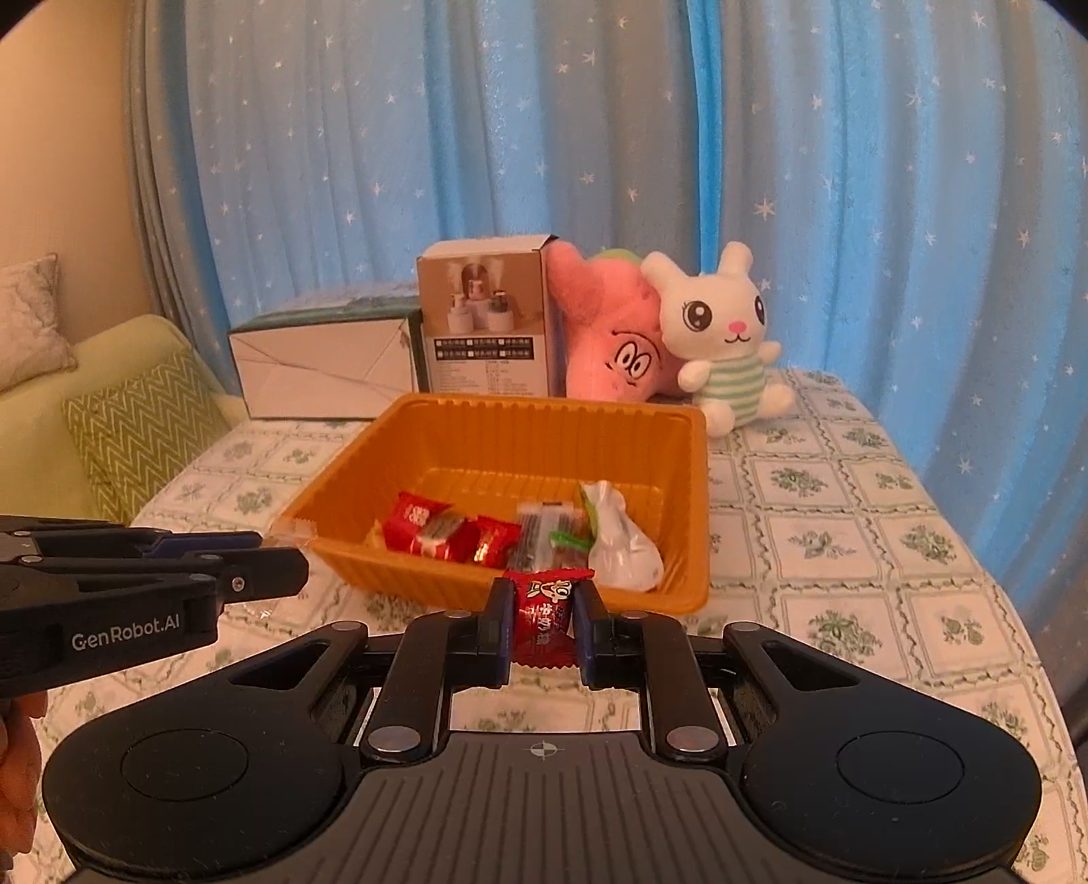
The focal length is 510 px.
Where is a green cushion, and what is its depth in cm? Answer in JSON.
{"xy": [137, 431], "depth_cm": 92.2}
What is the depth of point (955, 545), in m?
0.32
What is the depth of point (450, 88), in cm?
68.0
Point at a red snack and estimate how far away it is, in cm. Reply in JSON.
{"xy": [542, 615], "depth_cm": 12.9}
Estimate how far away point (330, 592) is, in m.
0.35
